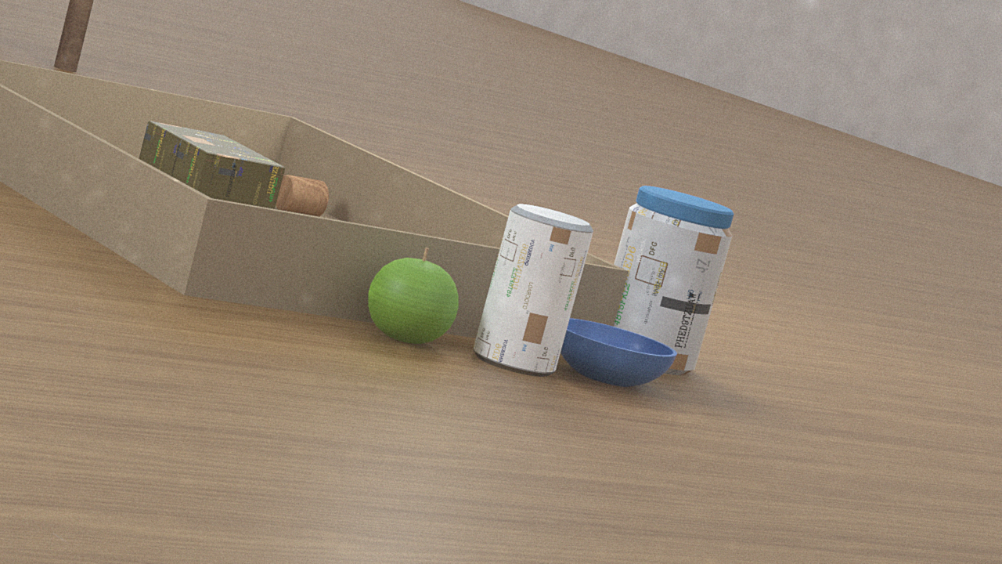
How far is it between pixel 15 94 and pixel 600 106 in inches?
109.02

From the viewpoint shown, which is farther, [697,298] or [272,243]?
[697,298]

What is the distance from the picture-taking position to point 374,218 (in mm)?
2567

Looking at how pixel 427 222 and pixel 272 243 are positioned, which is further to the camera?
pixel 427 222

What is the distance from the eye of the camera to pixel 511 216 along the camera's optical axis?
6.809ft

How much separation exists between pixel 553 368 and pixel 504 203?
3.456 ft

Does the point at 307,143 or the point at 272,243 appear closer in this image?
the point at 272,243

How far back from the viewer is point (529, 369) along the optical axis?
207.2 centimetres

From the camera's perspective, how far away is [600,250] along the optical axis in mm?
2940

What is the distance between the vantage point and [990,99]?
5.867 m

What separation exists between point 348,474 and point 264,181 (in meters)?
0.795

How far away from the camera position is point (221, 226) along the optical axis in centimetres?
202.9

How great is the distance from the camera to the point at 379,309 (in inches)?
80.86

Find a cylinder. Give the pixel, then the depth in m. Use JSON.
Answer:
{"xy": [303, 196], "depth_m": 2.555}

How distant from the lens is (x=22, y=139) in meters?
2.298

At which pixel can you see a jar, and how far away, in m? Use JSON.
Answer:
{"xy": [672, 269], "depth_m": 2.230}

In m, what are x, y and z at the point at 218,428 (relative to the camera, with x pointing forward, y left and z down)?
(1.626, 0.170, 0.088)

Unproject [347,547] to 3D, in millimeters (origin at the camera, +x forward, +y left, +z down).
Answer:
(1435, 82, 141)

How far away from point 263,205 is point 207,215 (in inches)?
13.62
